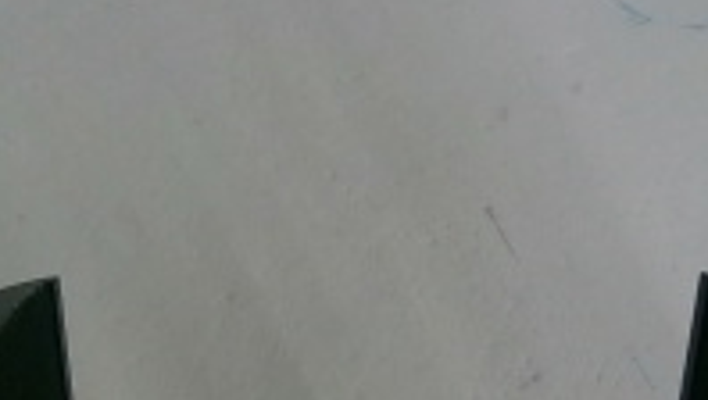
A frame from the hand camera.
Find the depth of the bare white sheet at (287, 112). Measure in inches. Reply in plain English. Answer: It's roughly 8.0 in from the lens.
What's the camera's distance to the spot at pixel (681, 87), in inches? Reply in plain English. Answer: 8.9 in from the camera.
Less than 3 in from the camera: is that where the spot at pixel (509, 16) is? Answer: no
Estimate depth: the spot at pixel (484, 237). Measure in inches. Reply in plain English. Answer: Somewhere near 8.2 in.
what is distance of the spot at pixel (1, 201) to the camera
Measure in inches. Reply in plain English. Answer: Roughly 7.4 in from the viewpoint.
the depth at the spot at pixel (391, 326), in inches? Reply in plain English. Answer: 7.8 in from the camera.
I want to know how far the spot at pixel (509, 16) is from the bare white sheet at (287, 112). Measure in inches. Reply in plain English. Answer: Approximately 2.6 in.
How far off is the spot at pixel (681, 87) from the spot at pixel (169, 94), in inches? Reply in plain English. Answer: About 5.5 in.
